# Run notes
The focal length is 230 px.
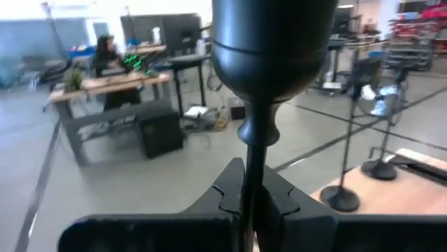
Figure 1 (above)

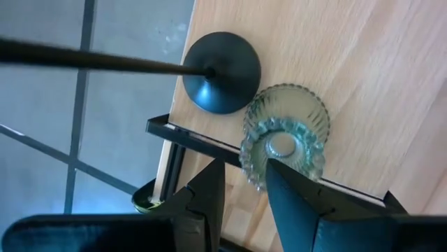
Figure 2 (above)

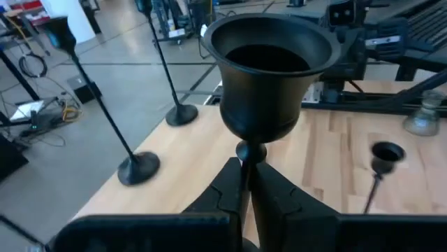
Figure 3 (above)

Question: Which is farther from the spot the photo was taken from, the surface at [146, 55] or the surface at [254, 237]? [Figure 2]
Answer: The surface at [146, 55]

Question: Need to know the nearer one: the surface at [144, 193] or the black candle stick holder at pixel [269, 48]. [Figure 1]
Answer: The black candle stick holder at pixel [269, 48]

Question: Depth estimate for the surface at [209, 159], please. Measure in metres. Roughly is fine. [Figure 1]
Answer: 2.3 m

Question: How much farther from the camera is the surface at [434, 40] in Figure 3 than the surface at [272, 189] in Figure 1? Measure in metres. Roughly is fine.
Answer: 0.6 m

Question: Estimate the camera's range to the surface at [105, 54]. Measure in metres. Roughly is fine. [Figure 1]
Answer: 2.5 m

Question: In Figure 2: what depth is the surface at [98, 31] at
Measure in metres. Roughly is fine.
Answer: 1.3 m

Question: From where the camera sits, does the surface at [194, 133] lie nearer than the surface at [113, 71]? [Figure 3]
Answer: Yes

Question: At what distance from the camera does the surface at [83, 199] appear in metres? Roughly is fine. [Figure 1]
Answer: 2.1 m

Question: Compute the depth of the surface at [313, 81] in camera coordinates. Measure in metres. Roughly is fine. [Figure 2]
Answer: 0.2 m

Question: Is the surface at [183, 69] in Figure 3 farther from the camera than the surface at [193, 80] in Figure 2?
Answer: Yes

